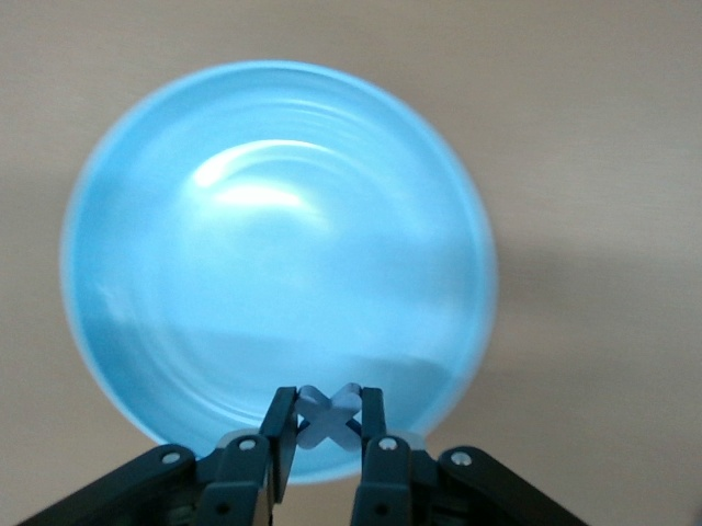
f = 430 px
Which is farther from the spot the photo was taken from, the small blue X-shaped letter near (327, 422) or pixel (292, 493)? pixel (292, 493)
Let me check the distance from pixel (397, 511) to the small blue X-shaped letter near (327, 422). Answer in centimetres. 7.0
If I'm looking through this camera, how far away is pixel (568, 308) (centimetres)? 22.3
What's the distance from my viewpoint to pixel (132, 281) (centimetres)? 21.7
